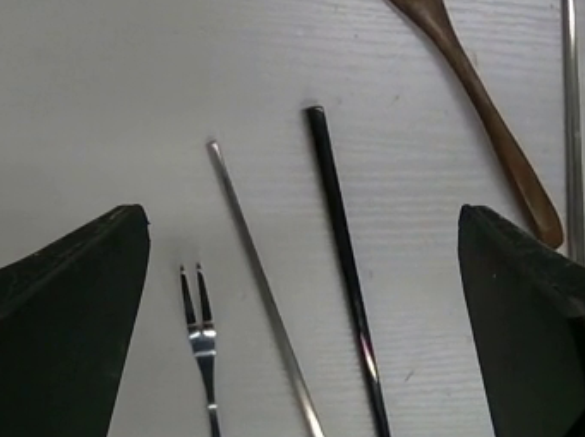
- If you stuck a marker halfway between the wooden fork @ column 431, row 26 and the small fork @ column 203, row 362, which side of the marker would the wooden fork @ column 431, row 26 be on, right or left?
= right
- From the camera's view, which of the two is not the leftmost: the silvery chopstick @ column 277, row 326 or the wooden fork @ column 431, row 26?
= the wooden fork
- If the camera wanted to lean toward the small fork @ column 203, row 362, which way would it lean, left or right?
= left
